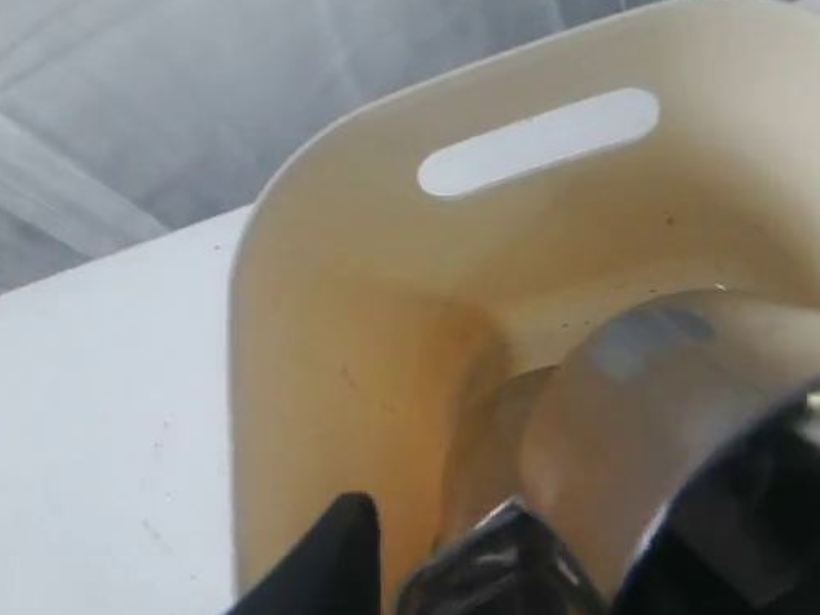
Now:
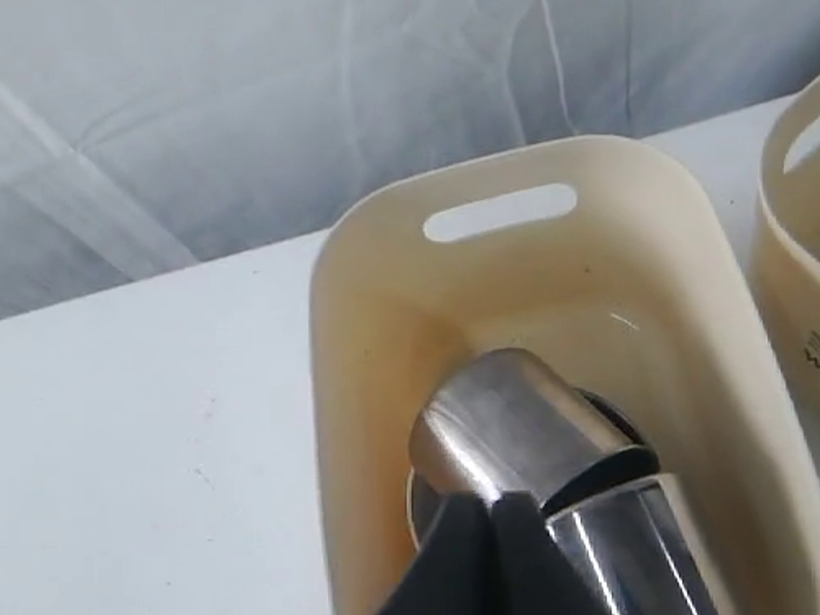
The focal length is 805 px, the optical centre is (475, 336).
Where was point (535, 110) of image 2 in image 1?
out of view
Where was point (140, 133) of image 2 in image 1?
[53, 70]
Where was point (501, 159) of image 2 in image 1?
[532, 52]
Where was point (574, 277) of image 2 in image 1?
[653, 232]
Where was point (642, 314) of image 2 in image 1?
[755, 279]
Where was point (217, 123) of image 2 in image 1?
[152, 48]
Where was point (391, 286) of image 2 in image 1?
[378, 266]
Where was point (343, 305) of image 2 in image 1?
[298, 307]
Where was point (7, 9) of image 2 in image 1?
out of view
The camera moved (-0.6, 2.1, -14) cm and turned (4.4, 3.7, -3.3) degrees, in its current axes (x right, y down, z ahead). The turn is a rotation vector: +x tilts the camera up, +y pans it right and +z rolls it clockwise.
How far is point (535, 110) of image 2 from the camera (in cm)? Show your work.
Same point in image 1: out of view, so can't triangulate
Depth ≈ 59.0 cm
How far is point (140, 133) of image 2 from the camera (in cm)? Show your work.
Same point in image 1: (53, 70)
Lens distortion: small
With the camera's turn undone = (53, 70) rotated by (-4.4, -3.7, 3.3) degrees = (10, 103)
Parallax in x = 10 − 140 = -130 px
Pixels from centre = 10 − 475 = -465 px
Depth = (focal length × move right − pixels from centre × move ahead) / parallax = (805 × (-0.6) − (-465) × (-14)) / (-130) = (-483 − 6510) / (-130) = -6993 / (-130) = 53.8 cm
